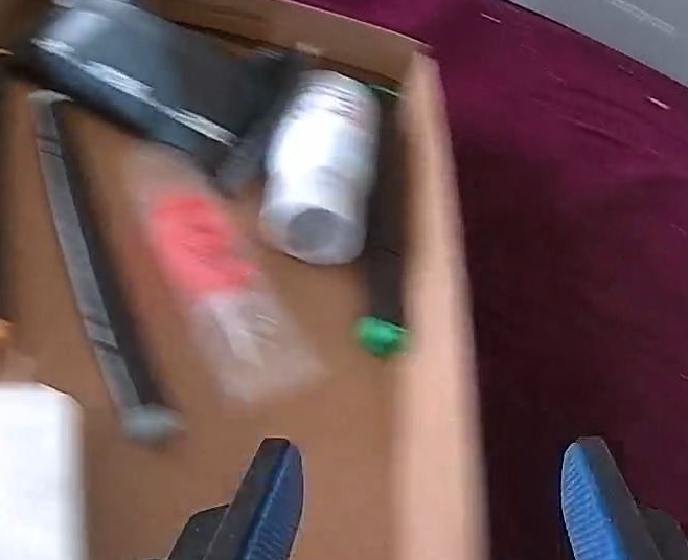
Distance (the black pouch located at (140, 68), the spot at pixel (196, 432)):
0.136 m.
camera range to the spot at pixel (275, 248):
0.227 m.
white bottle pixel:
(318, 171)
